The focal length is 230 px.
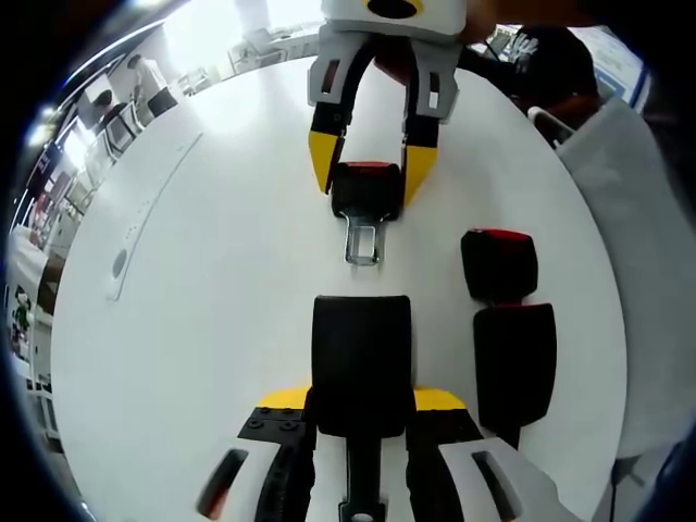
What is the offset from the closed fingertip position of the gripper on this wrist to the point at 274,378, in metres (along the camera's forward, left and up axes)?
(0.010, 0.054, -0.005)

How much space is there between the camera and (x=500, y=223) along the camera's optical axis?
0.158m

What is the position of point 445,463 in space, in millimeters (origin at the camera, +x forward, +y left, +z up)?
(46, -25, -54)

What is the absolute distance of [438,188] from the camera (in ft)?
0.566

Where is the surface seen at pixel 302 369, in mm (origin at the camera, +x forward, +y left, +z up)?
(127, 32, -56)

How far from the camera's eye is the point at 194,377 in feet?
0.411

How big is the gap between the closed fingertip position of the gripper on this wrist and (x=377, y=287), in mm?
59

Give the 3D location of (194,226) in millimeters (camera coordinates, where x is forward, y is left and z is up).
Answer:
(176, 155, 47)

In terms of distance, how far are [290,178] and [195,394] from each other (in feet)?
0.636

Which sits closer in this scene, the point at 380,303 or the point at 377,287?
the point at 380,303

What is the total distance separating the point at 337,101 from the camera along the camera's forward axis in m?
0.121

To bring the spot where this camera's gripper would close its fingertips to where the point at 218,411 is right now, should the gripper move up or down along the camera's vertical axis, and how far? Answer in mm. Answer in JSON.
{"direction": "down", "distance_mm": 35}

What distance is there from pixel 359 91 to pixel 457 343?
0.337 metres

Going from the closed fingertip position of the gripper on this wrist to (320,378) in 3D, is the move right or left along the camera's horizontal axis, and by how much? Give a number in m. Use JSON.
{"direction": "left", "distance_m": 0.020}

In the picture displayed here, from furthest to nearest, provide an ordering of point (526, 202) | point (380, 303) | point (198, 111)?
point (198, 111), point (526, 202), point (380, 303)

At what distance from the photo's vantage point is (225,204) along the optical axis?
18.1 centimetres

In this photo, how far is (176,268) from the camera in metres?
0.160

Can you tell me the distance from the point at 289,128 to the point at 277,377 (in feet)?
0.838

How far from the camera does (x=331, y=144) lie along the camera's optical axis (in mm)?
137

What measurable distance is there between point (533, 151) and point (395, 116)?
186mm

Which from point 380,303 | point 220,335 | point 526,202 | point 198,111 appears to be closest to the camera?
point 380,303

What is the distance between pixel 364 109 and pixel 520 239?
0.232 m

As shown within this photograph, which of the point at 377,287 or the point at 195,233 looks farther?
the point at 195,233

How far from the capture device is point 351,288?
14.5 cm

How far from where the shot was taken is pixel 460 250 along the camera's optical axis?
15.0cm

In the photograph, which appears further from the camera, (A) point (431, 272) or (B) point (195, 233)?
(B) point (195, 233)

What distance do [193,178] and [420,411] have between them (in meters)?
0.307
